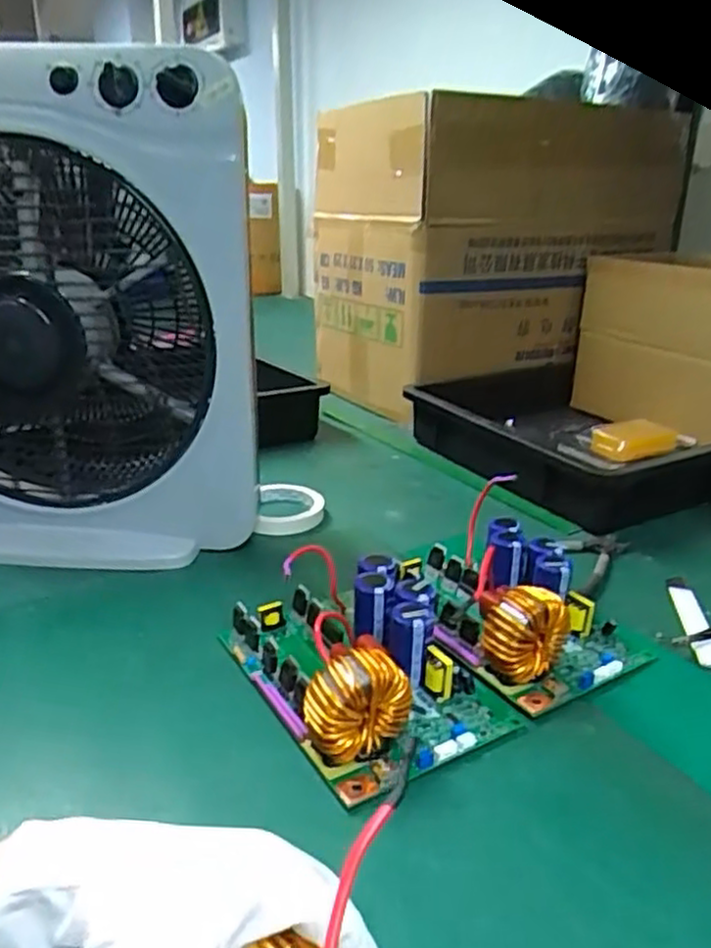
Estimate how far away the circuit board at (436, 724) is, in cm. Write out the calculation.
Opposite edges: (220, 639), (519, 728)
True size ≈ 22.0 cm
Size in the image = √((519 - 220)² + (728 - 639)²) = 312 px
Focal length ≈ 720 px
Depth = focal length · true size / size in the image = 720 · 22.0 / 312 = 50.8 cm
